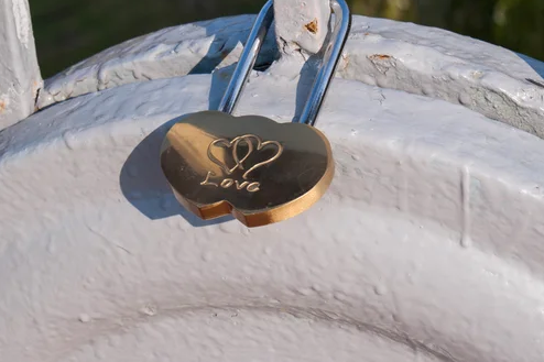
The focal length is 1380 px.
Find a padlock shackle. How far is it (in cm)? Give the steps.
Pixel: (322, 74)
Endpoints: (218, 107), (349, 29)
Size in the image = sqrt((349 - 218)^2 + (107 - 29)^2) = 152 px
Real size: about 4.9 cm
Distance from the camera = focal length * real size / size in the image = 1380 * 4.9 / 152 = 44.5 cm
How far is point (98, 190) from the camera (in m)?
0.458
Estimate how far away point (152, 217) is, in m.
0.452
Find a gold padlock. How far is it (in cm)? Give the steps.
Pixel: (254, 144)
Endpoints: (202, 217), (349, 12)
Size in the image = sqrt((349 - 202)^2 + (217 - 12)^2) = 252 px
Real size: about 7.6 cm
Distance from the camera = focal length * real size / size in the image = 1380 * 7.6 / 252 = 41.6 cm
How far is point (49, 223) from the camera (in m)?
0.467
